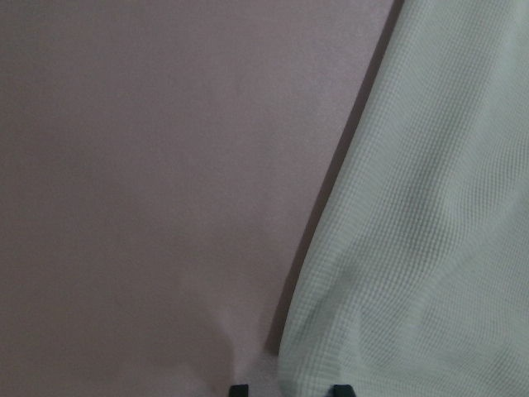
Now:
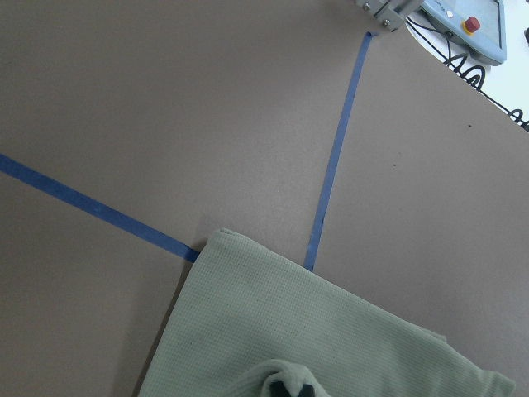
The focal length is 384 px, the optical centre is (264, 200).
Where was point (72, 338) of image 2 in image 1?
out of view
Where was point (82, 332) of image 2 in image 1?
out of view
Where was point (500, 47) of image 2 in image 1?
out of view
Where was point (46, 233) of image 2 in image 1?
out of view
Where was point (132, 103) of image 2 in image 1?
out of view
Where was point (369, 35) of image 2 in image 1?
out of view
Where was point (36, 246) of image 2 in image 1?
out of view
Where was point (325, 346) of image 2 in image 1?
out of view
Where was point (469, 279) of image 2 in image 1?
out of view
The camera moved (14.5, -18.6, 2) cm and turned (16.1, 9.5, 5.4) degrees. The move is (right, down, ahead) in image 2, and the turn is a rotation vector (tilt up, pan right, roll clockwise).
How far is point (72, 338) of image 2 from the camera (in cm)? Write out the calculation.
Same point in image 1: out of view, so can't triangulate
Depth by eye ≈ 22.8 cm
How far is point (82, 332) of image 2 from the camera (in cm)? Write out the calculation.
Same point in image 1: out of view, so can't triangulate
Depth by eye ≈ 23.1 cm
